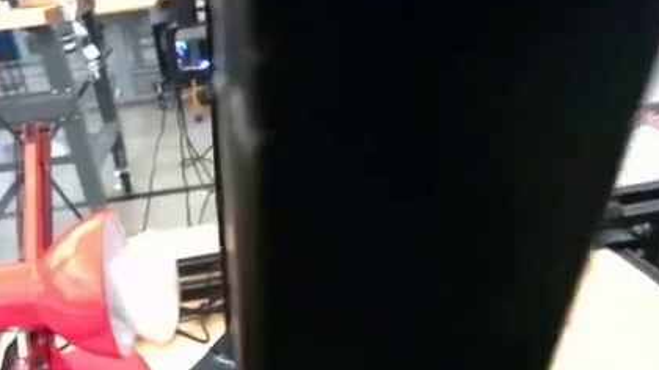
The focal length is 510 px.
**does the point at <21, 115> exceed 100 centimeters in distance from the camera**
Yes

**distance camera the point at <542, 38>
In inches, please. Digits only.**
1.6

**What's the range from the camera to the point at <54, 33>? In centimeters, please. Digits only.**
181.0

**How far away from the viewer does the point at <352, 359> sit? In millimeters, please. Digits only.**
48

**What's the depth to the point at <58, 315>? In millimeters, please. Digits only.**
351

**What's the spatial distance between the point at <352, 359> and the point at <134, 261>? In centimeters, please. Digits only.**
34.9

